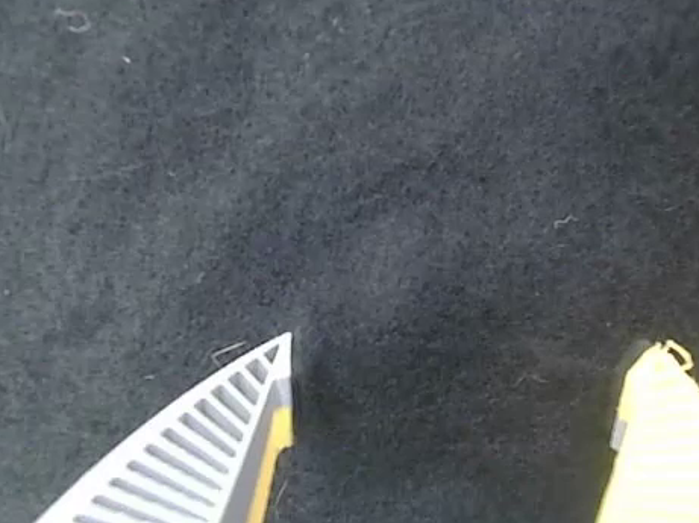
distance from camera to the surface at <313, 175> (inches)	4.8
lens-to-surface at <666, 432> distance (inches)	4.0
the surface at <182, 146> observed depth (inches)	4.8
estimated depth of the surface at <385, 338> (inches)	5.0
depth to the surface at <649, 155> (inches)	4.9
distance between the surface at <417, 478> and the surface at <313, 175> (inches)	2.4
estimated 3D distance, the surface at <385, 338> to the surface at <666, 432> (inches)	1.9
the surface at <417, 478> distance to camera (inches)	5.1
